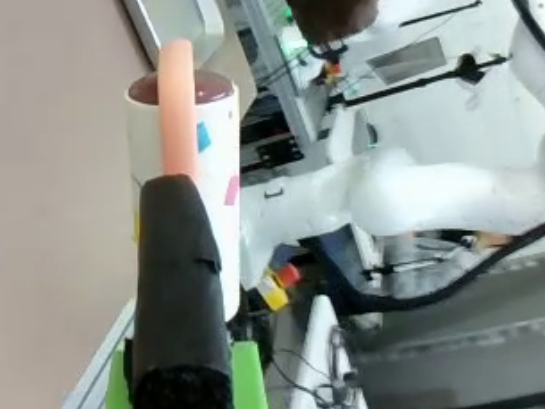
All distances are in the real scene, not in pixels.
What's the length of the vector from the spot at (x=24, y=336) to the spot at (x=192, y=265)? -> Roughly 380 mm in a straight line.
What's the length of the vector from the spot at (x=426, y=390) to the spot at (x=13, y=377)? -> Roughly 3675 mm in a straight line.
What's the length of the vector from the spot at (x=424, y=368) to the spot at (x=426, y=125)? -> Roughly 1538 mm in a straight line.
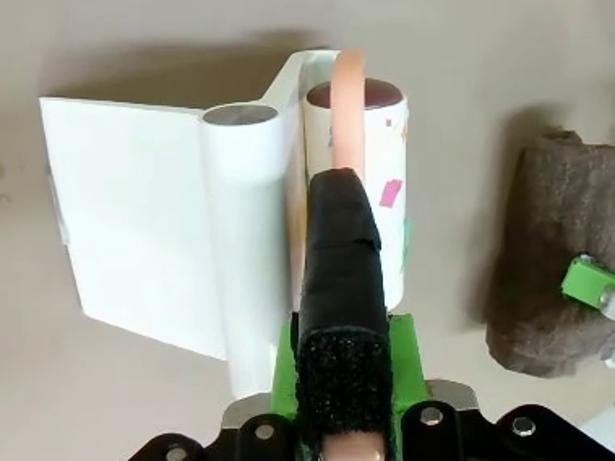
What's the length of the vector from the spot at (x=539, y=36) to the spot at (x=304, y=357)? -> Roughly 294 mm in a straight line.
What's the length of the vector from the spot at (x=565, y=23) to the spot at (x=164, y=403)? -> Roughly 337 mm in a straight line.
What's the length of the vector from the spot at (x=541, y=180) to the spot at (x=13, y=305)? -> Roughly 296 mm in a straight line.
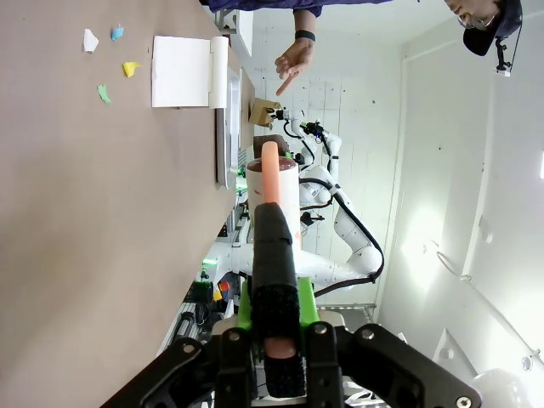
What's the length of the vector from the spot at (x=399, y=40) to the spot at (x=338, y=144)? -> Roughly 2368 mm in a straight line.
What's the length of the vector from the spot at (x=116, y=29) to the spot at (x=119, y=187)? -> Roughly 173 mm in a straight line.
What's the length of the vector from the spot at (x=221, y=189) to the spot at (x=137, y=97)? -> Roughly 598 mm in a straight line.
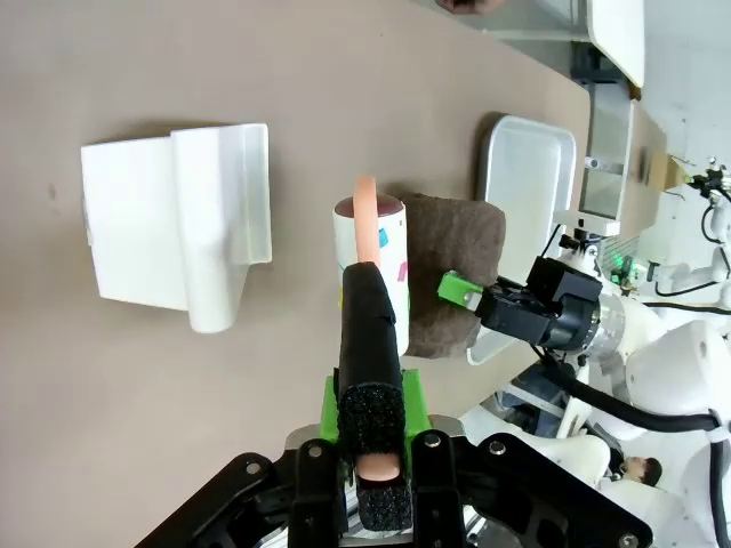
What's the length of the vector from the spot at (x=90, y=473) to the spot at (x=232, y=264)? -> Roughly 228 mm in a straight line.
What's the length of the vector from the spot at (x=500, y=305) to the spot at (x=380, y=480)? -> Roughly 251 mm in a straight line.
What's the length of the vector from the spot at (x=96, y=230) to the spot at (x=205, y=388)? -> Roughly 164 mm in a straight line.
